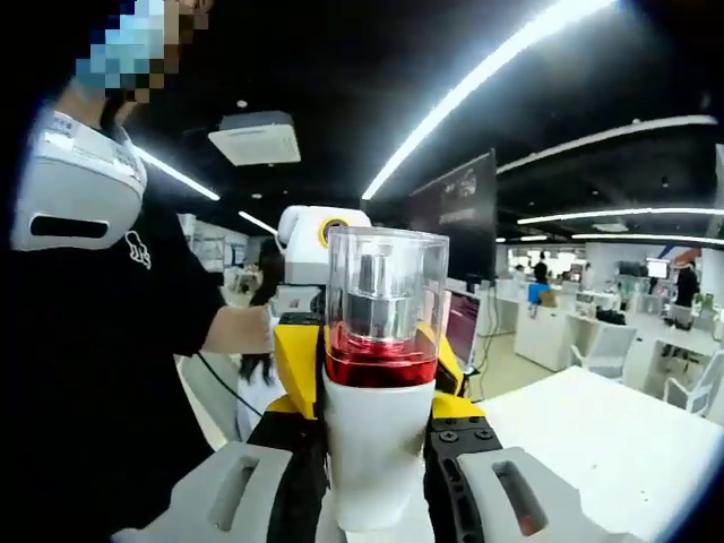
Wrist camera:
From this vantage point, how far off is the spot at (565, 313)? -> 2.03m.
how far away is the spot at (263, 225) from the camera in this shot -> 5.34m.
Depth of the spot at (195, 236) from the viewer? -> 4.75m.
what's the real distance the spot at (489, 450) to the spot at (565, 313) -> 2.88m.
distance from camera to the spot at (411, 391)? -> 0.07m.
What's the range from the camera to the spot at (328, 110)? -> 2.05m.
